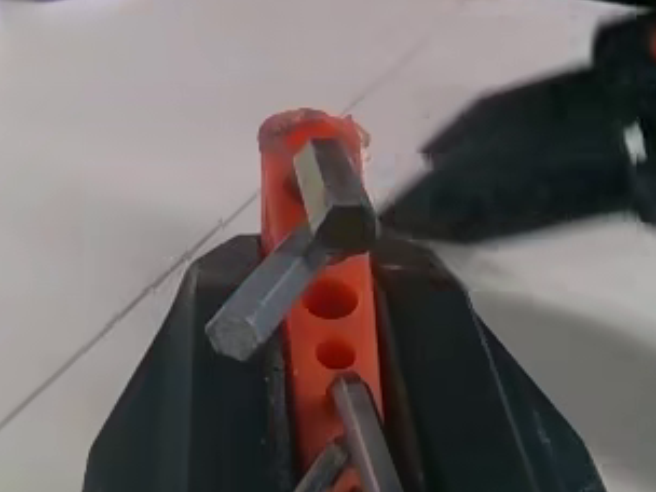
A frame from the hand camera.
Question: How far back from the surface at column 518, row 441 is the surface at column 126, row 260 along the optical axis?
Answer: 0.240 m

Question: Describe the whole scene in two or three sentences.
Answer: Dark gripper jaws hold an upright orange-red piece with round holes in it, and several grey metal hexagonal rods stick out of it. Another dark, blurry pointed object reaches in from the right. The background is a pale surface crossed by a thin dark line.

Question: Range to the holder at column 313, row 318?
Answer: 0.071 m

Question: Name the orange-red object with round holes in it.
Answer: A holder for hex keys

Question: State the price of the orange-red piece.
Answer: I can't tell its price from the photo.

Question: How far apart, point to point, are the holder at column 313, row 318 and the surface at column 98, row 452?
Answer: 0.020 m

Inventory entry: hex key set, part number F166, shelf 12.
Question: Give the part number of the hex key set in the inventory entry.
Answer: The part number is F166.

